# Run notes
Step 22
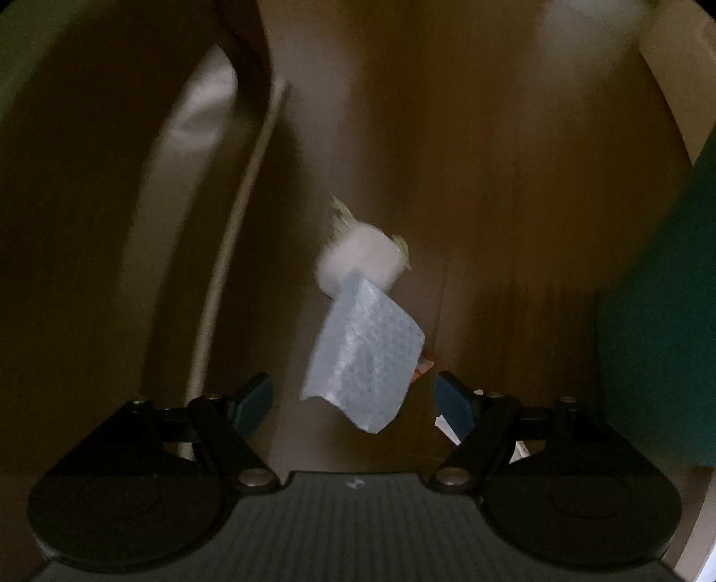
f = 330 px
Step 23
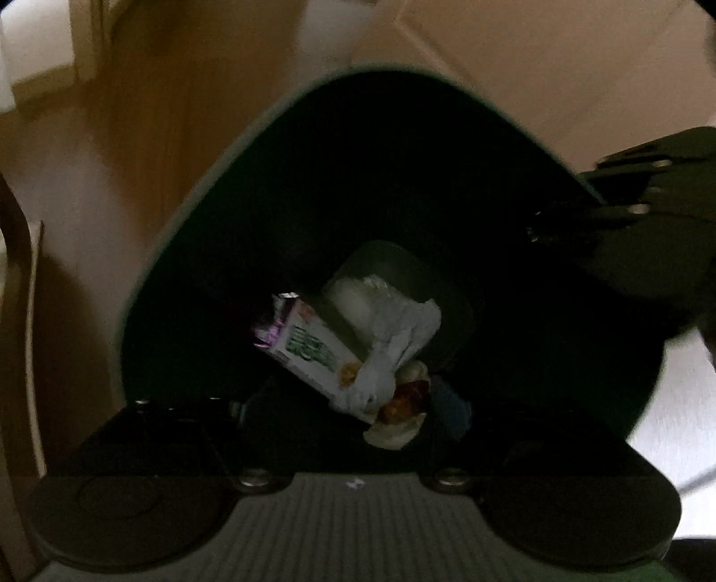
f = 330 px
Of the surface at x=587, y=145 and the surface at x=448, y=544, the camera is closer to the surface at x=448, y=544.
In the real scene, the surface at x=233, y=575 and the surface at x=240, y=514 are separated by 14 mm, point to point.
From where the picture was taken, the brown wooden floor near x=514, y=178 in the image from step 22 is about 362 mm away.
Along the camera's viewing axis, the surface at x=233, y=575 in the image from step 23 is 34 mm out.
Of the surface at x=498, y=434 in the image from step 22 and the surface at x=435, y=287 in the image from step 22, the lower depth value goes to the surface at x=498, y=434 in the image from step 22.
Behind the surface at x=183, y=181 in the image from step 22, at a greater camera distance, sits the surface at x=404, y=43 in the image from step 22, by 100 mm.
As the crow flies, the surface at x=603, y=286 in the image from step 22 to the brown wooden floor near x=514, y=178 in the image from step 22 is 179 mm.
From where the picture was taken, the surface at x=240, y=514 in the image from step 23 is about 48 mm away.
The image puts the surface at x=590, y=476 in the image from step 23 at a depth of 52 mm.
